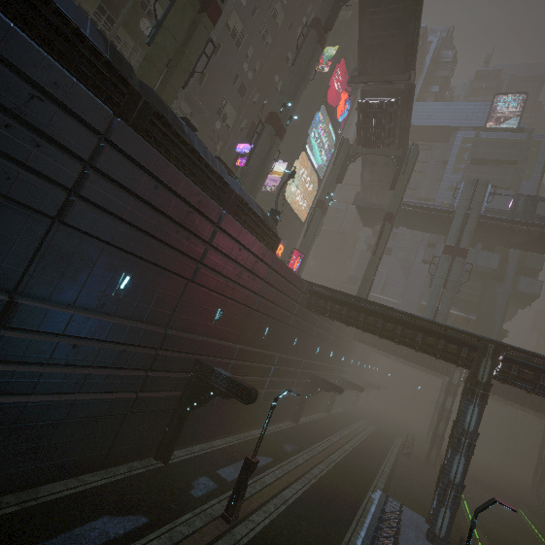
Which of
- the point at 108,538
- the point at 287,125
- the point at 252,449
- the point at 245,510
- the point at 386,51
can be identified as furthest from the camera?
the point at 386,51

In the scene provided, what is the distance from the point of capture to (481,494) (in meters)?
37.2

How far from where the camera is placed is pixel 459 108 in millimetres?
53768

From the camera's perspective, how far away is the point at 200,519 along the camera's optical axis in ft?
40.3

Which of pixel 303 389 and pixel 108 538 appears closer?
pixel 108 538

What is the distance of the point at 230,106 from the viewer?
28.1 metres

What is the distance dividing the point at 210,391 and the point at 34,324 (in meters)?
8.26

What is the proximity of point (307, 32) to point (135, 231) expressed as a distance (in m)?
22.7

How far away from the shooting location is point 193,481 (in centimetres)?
1451

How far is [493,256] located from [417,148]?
62.3ft

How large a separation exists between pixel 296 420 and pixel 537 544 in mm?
23984

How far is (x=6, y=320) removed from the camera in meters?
8.48

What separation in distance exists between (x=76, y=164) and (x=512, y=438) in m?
79.3

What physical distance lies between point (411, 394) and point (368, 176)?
182 ft

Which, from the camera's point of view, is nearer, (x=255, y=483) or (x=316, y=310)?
(x=255, y=483)

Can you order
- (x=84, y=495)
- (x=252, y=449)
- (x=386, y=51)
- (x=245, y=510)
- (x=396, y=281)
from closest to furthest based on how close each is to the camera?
(x=84, y=495) → (x=245, y=510) → (x=252, y=449) → (x=386, y=51) → (x=396, y=281)

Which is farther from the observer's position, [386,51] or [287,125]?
[386,51]

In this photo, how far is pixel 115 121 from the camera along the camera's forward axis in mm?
9403

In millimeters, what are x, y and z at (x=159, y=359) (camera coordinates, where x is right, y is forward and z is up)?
(-4891, 13611, -3794)

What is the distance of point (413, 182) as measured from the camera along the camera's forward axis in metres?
54.4

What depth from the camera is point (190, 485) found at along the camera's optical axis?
1414 cm

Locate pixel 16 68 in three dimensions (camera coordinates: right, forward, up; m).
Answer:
(-6.02, 7.20, 4.79)

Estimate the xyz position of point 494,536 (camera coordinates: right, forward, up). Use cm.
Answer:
(1840, 2619, -2183)
